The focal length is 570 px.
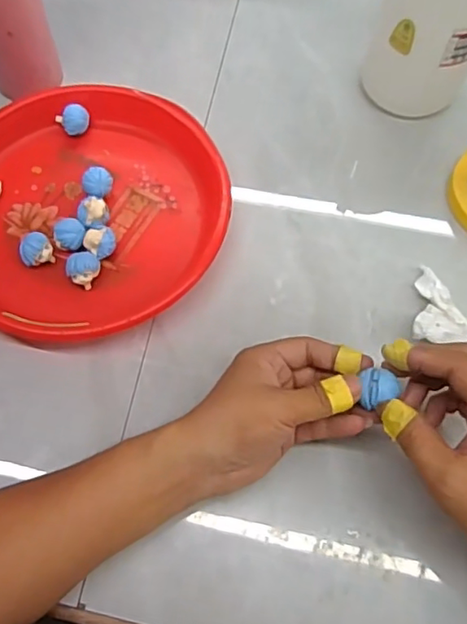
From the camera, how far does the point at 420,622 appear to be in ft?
1.30

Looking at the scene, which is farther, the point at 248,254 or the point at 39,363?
the point at 248,254

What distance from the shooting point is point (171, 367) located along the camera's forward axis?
1.511 feet

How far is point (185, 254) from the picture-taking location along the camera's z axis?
1.649 feet

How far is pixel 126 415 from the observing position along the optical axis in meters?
0.44

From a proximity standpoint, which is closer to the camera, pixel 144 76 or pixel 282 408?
pixel 282 408

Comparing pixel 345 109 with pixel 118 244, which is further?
pixel 345 109

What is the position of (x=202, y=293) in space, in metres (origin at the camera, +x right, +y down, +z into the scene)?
(-0.029, -0.015, 0.488)

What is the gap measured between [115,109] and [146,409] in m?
0.29

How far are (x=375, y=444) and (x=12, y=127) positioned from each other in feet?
1.41

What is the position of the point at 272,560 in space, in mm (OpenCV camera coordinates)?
(26, 180, 408)

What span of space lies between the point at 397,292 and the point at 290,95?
230 mm

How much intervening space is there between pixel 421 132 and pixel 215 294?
26.1 centimetres

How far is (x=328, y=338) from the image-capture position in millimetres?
478

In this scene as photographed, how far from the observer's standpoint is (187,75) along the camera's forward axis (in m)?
0.58

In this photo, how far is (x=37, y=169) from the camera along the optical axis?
525mm

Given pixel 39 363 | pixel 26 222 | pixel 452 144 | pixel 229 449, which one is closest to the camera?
pixel 229 449

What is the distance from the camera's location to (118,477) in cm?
36.1

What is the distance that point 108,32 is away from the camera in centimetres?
60.4

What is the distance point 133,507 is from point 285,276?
0.777 feet

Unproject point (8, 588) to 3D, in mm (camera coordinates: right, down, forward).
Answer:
(-140, 172, 336)

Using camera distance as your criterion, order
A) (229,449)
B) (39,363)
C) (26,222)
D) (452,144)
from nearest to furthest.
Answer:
(229,449) → (39,363) → (26,222) → (452,144)

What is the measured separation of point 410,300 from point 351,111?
0.21m
